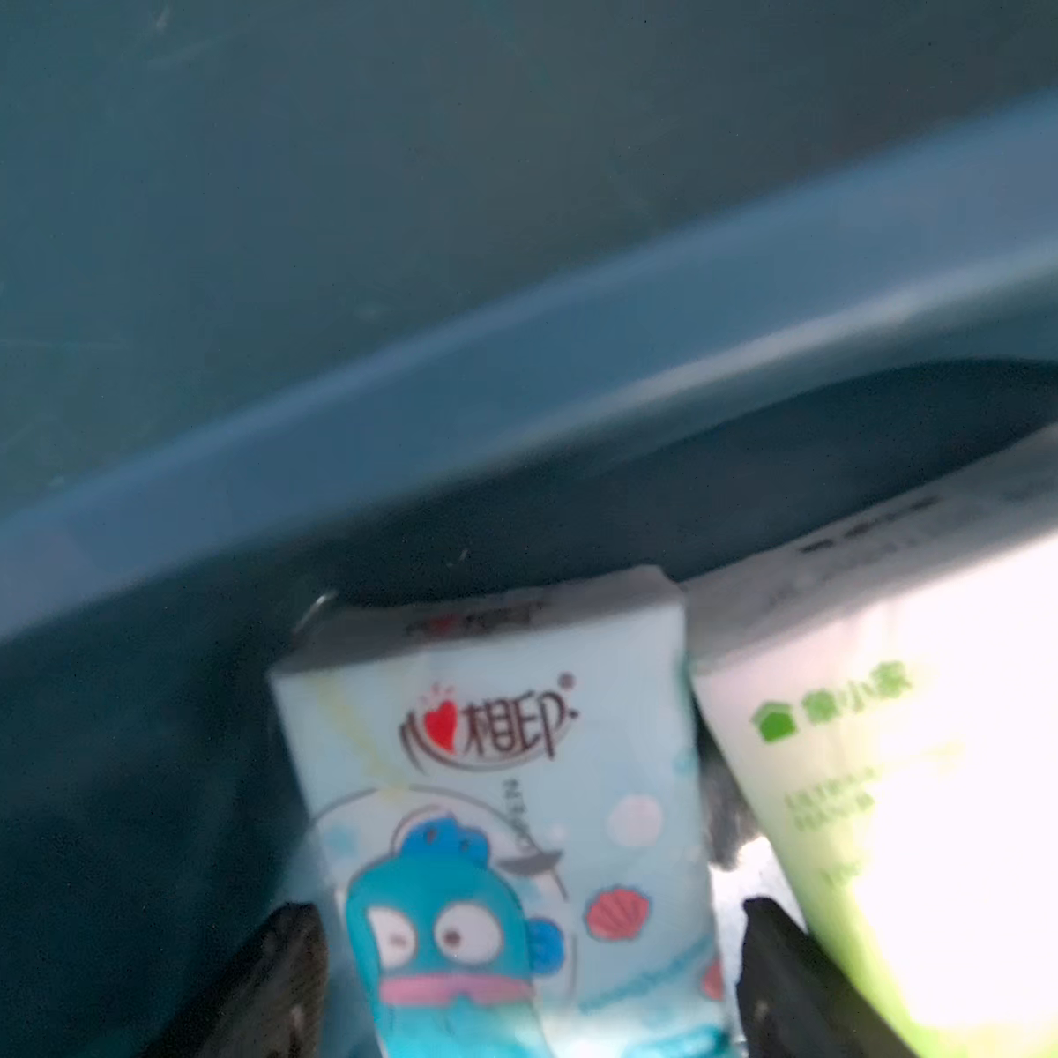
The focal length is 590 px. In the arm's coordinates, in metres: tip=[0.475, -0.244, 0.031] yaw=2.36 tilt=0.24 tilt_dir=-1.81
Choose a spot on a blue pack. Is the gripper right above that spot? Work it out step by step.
Blue pack: pixel (493, 777)
Spot straight below the gripper: (532, 905)
Gap right in the picture ≈ -0.005 m
Gap up in the picture ≈ 0.025 m
Picture right, in the arm's axes = (cos(yaw), sin(yaw)) = (cos(2.36), sin(2.36)) = (-0.710, 0.704)
Picture up, in the arm's axes = (-sin(yaw), cos(yaw)) = (-0.704, -0.710)
Move = gap right · picture right + gap up · picture up = -0.005 · (-0.710, 0.704) + 0.025 · (-0.704, -0.710) = (-0.014, -0.021) m
Goal = tip + move = (0.475, -0.244) + (-0.014, -0.021) = (0.461, -0.265) m
Length of the move = √((-0.014)² + (-0.021)²) = 0.025 m
Lined up (within 0.02 m)? 0.025 ≥ 0.02, so no
